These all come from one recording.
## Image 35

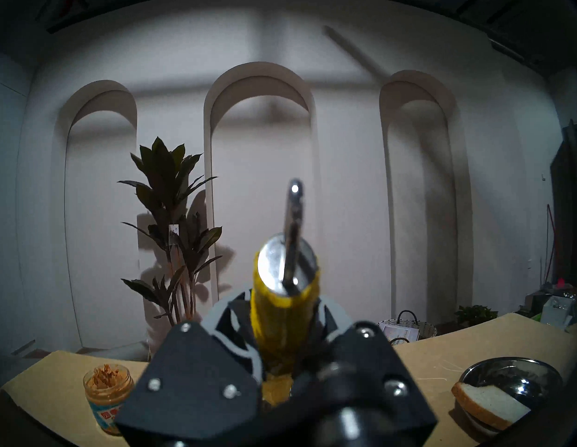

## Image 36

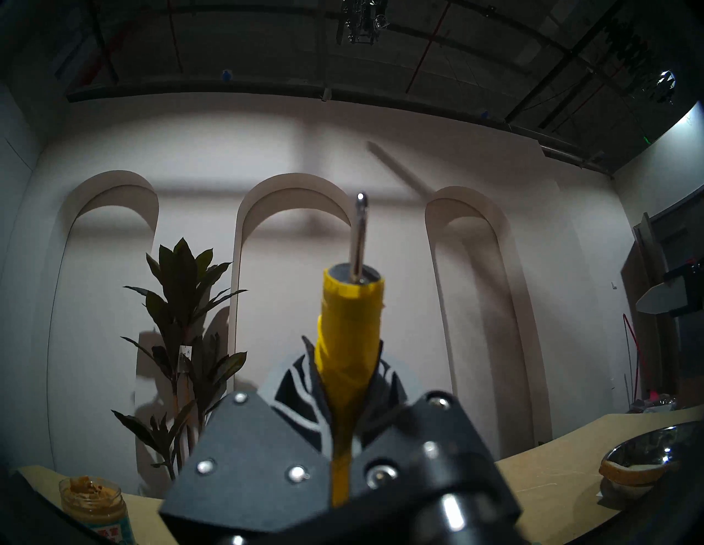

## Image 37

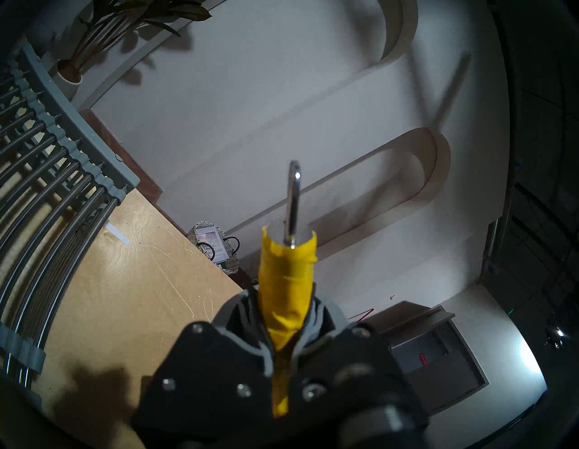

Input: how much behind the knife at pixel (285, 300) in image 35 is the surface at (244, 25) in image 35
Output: The gap is 1.43 m.
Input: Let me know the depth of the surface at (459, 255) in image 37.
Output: It's roughly 2.87 m from the lens.
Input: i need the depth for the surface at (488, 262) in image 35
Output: Depth: 1.72 m.
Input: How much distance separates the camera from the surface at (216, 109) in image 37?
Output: Its depth is about 1.41 m.
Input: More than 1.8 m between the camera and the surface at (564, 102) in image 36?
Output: Yep
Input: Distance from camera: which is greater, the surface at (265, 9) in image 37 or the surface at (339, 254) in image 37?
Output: It would be the surface at (339, 254) in image 37.
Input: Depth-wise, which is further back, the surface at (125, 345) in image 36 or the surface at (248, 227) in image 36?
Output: The surface at (248, 227) in image 36 is further away.
